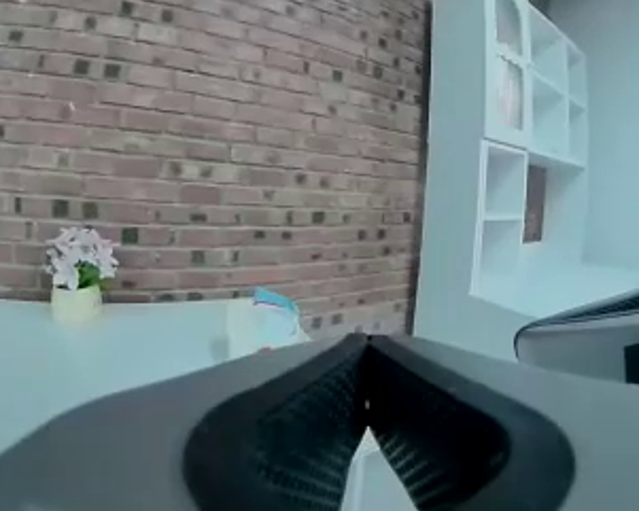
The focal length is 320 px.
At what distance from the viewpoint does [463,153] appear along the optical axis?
36.19 inches

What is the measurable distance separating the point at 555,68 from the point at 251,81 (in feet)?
4.453

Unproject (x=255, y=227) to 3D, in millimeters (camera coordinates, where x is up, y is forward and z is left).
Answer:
(76, 916, 182)

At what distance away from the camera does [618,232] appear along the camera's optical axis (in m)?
1.316

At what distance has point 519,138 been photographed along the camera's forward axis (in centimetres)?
91.8

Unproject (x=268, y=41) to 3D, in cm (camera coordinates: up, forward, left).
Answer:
(60.7, 78.8, 16.3)

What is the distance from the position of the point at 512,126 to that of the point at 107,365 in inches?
49.68

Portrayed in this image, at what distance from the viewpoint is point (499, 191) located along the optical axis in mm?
1037

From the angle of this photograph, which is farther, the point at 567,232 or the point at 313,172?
the point at 567,232

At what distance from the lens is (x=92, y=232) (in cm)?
67.1

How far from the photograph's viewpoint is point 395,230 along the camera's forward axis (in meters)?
1.150

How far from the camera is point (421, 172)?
3.772ft

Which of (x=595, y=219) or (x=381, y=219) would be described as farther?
(x=595, y=219)

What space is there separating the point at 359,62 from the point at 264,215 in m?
0.598

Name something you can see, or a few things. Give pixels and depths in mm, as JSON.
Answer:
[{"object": "box", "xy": [262, 321], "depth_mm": 539}]

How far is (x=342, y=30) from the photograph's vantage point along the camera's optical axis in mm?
873

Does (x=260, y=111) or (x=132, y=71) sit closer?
(x=132, y=71)

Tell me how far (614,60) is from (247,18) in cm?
196.8
